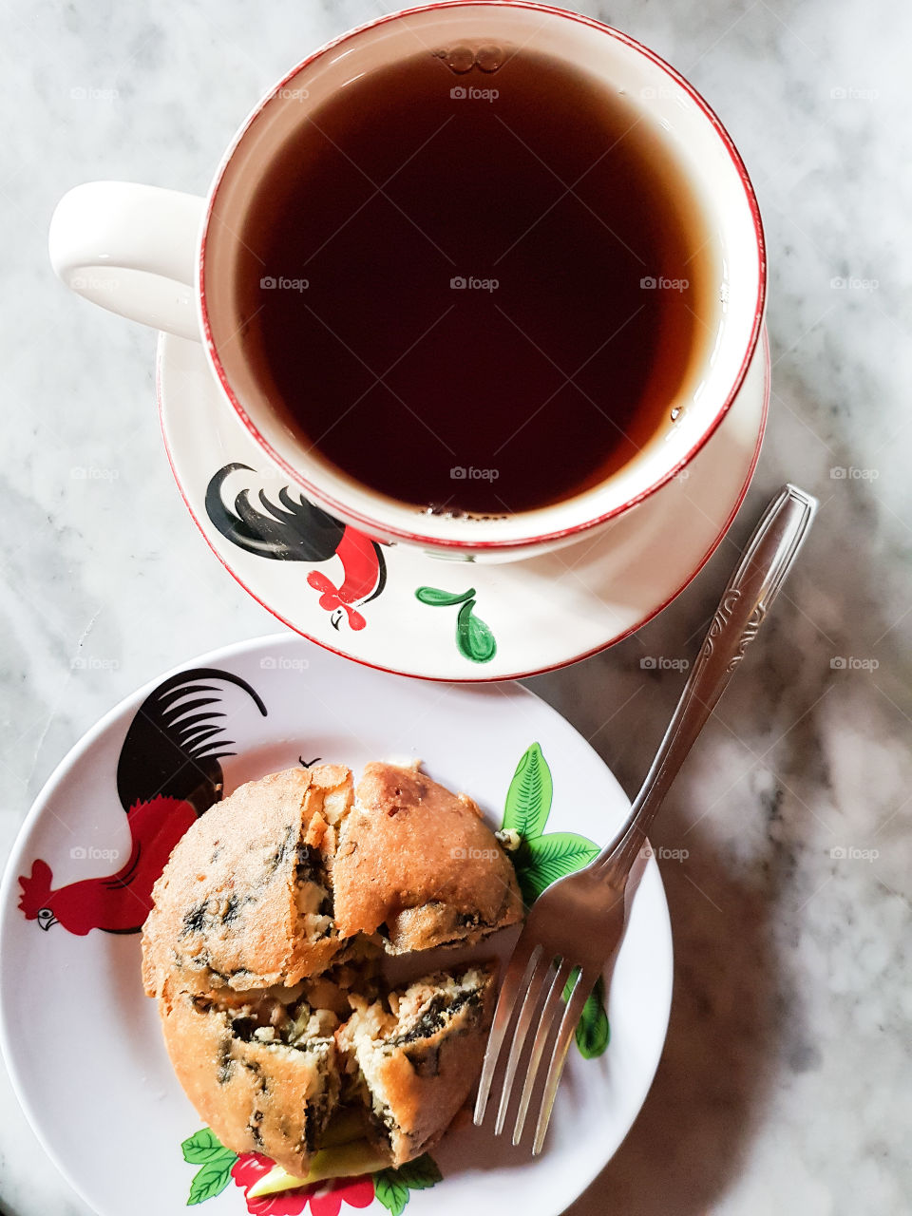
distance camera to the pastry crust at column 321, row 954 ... 33.7 centimeters.
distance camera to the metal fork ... 34.8 centimeters.
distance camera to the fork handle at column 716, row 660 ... 35.8 centimeters.
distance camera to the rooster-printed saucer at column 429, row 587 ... 32.1 centimeters.
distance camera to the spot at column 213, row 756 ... 36.2 centimeters.
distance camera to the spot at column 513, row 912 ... 34.8 centimeters.
